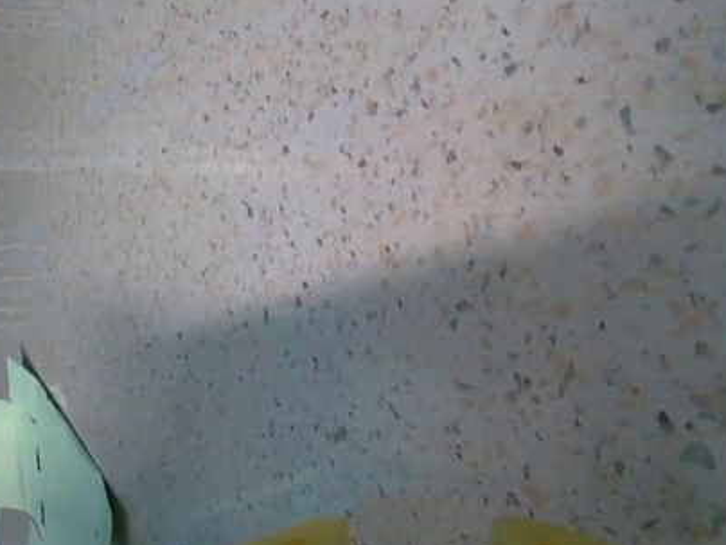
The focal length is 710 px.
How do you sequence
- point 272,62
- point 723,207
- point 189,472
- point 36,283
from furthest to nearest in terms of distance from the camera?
point 36,283, point 189,472, point 272,62, point 723,207

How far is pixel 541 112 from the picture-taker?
12.4 cm

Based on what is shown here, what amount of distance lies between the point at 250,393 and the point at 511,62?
141mm

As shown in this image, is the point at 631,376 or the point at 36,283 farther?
the point at 36,283

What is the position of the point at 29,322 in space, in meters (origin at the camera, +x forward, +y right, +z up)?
(0.502, -0.231, -0.035)

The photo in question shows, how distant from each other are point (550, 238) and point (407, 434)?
2.48 inches

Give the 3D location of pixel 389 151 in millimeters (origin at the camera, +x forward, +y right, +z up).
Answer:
(160, 6, 27)

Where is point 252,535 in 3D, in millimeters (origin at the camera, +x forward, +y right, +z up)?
(238, -37, -89)

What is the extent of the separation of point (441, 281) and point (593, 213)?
41mm

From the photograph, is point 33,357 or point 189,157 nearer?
point 189,157

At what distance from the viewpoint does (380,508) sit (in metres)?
0.175

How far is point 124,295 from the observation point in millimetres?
323

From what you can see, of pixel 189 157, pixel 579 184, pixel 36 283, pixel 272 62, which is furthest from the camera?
pixel 36 283

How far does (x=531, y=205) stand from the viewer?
12.8cm

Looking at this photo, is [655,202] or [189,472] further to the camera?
[189,472]

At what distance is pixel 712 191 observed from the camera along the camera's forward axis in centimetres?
9.9

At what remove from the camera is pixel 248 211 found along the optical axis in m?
0.218

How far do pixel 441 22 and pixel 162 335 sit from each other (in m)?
0.191

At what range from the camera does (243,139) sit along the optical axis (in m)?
0.217

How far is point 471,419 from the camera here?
14.5 centimetres

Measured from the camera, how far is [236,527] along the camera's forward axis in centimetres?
24.7

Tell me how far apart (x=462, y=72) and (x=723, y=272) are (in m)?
0.065

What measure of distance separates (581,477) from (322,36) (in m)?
0.121
